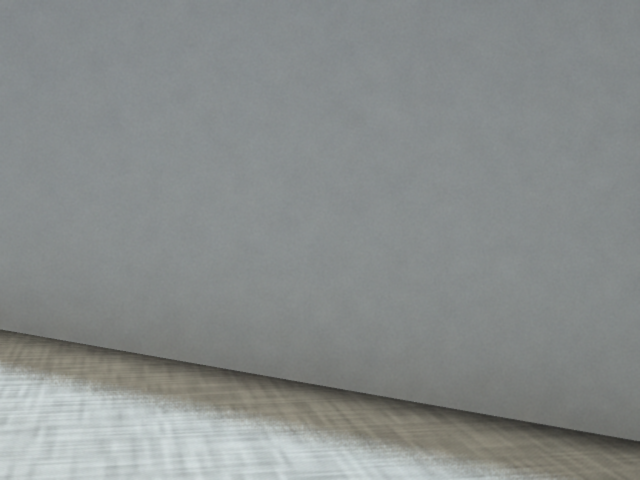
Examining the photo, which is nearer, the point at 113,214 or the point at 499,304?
the point at 499,304

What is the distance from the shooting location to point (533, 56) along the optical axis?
5.92 inches

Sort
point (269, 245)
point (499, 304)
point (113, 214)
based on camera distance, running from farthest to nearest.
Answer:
point (113, 214), point (269, 245), point (499, 304)

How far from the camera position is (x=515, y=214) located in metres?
0.154

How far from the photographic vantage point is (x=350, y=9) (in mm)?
170

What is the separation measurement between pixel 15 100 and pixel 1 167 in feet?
0.057

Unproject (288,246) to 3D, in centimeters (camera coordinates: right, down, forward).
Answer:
(-0.6, 0.1, 18.1)

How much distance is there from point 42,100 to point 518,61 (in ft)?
0.396

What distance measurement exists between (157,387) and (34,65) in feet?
0.291

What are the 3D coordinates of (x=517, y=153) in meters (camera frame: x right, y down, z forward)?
(0.033, -0.014, 0.153)

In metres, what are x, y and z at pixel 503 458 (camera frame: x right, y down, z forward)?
(0.028, 0.033, 0.141)

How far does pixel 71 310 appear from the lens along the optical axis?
0.717 feet

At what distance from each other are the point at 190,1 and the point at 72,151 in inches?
1.91

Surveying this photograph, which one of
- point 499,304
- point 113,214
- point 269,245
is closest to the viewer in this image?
point 499,304

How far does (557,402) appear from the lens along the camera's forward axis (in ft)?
0.496

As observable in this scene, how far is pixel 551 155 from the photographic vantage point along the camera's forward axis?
0.150m

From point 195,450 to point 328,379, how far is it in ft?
0.134

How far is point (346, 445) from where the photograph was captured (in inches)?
5.76

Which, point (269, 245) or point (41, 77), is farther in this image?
point (41, 77)

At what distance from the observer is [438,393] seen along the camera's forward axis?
0.537 feet

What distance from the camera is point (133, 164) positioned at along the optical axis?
0.204 meters

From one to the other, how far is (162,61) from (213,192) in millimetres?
31
